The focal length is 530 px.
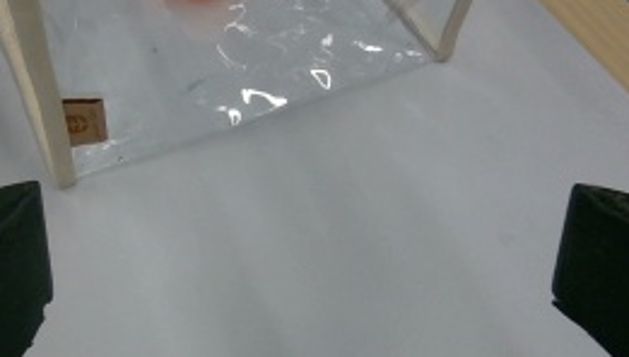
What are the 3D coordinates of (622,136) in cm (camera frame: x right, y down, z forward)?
(18.7, -2.6, 34.0)

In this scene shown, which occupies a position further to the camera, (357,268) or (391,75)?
(391,75)

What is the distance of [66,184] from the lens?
256mm

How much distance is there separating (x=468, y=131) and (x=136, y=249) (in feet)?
0.662

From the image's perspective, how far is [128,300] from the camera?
238mm

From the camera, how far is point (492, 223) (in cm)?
29.3

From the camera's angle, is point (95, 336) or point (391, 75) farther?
point (391, 75)

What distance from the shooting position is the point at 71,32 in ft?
1.012

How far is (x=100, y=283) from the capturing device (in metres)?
0.239

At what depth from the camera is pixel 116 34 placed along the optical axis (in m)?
0.314

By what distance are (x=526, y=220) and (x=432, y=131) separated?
0.070 meters

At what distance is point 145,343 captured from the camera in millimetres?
230

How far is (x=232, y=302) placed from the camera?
247mm

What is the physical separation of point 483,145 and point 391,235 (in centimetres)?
8.5

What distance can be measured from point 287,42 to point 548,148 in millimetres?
169

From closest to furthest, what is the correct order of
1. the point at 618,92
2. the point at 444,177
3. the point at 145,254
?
the point at 145,254, the point at 444,177, the point at 618,92

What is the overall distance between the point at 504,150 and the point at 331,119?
10.3 centimetres

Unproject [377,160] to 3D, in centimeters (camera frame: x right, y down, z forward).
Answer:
(3.4, -1.0, 30.0)

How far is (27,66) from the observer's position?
193 mm

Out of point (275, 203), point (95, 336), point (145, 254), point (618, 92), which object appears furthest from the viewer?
point (618, 92)

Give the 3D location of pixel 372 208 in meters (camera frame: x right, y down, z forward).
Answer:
(0.030, 0.016, 0.285)

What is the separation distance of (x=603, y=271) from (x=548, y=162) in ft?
0.830

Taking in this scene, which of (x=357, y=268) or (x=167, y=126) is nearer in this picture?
(x=357, y=268)
